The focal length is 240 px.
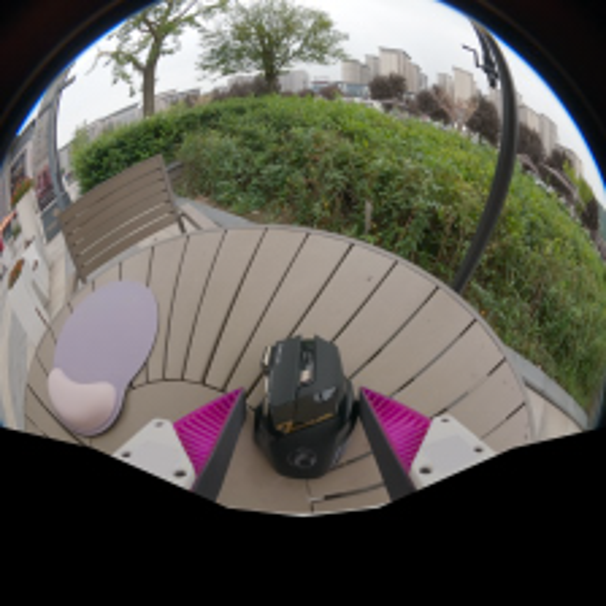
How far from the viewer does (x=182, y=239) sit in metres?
0.375

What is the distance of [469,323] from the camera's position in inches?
10.05

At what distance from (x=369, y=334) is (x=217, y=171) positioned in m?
2.286

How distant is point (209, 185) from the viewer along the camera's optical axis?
205.8 centimetres

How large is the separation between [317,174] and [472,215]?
1.068 meters

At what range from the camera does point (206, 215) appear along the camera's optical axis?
197.9 centimetres

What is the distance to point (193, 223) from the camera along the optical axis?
2.313 ft

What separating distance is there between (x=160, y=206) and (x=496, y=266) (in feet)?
5.647

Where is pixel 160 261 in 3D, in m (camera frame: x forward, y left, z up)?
(0.336, 0.235, 0.068)

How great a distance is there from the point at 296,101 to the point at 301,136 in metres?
1.132

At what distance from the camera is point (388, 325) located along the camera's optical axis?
256 millimetres

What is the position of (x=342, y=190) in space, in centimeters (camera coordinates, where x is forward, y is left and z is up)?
(148.7, -26.7, 76.5)

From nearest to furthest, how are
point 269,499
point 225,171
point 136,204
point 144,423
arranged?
1. point 269,499
2. point 144,423
3. point 136,204
4. point 225,171

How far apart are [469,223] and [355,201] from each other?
2.496 feet

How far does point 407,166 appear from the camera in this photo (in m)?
1.089

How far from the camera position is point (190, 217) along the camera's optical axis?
71.2 cm

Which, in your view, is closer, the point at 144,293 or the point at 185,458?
the point at 185,458

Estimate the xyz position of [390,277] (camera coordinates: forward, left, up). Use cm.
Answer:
(30.8, -12.0, 3.4)

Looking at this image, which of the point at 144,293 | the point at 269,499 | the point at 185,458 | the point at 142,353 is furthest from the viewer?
the point at 144,293

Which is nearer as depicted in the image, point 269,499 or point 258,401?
point 269,499

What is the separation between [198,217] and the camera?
69.3cm

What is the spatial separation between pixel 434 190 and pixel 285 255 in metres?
1.141
